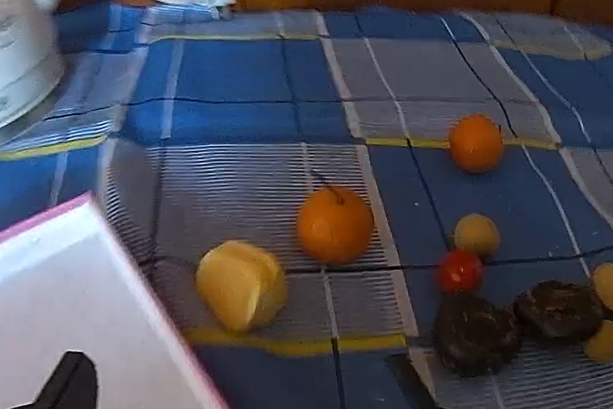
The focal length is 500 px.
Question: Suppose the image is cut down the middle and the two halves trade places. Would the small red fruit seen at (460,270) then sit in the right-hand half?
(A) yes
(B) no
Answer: (B)

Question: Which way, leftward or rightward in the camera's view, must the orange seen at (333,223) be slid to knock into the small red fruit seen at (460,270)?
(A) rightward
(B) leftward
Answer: (A)

